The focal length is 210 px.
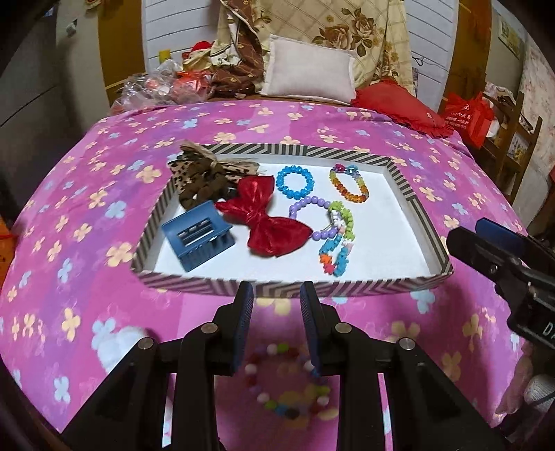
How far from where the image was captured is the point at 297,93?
0.741 m

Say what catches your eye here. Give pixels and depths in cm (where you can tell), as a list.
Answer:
- leopard-print bow [199, 180]: 25.0 cm
- blue bead bracelet [295, 181]
- shallow striped tray [350, 155]: 31.9 cm
- rainbow bead bracelet [349, 183]
- blurred pompom bracelet [288, 385]
- red bow [265, 215]: 23.4 cm

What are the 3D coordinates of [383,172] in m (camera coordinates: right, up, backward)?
(0.188, 0.108, -0.335)

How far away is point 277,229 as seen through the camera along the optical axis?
22.4 centimetres

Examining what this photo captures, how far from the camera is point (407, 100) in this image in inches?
23.56

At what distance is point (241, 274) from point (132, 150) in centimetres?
42.4

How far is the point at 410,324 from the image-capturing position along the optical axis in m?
0.175

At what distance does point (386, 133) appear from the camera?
49.5cm

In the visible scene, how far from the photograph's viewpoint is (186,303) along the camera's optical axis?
18.5 centimetres

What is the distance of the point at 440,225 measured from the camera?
0.890ft

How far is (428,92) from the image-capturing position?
2.765 ft

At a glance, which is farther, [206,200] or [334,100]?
[334,100]

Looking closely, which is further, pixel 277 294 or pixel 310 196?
pixel 310 196

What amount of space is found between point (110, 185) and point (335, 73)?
93.3cm

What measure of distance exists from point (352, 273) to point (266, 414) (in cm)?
16.2

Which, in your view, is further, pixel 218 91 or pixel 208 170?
pixel 218 91

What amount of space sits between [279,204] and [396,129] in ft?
1.764

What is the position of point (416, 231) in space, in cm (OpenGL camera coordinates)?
(19.0, 0.2, -25.0)
